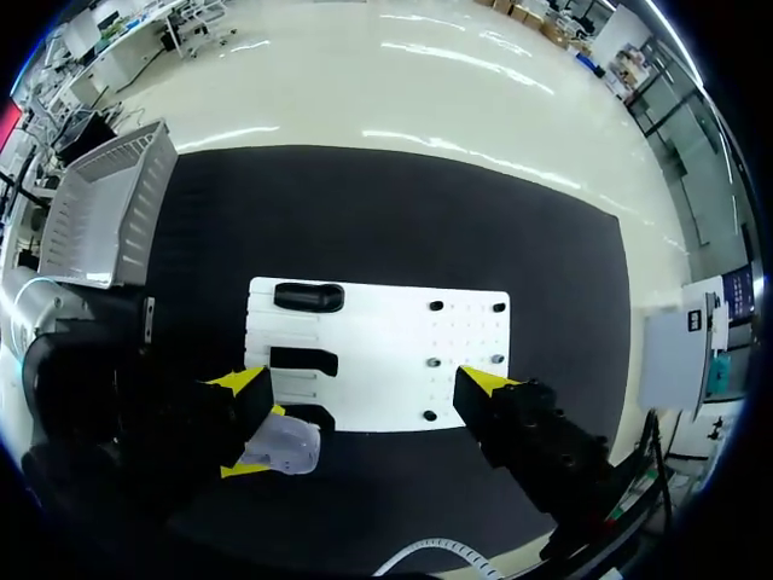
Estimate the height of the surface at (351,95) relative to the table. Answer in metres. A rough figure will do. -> 0.06m
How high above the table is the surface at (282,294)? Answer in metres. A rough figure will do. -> 0.03m
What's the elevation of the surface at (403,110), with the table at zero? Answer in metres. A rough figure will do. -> 0.04m
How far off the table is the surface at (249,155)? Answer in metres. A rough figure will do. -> 0.00m
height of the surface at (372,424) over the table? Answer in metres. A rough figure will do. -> 0.00m
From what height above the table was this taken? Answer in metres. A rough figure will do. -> 0.26m
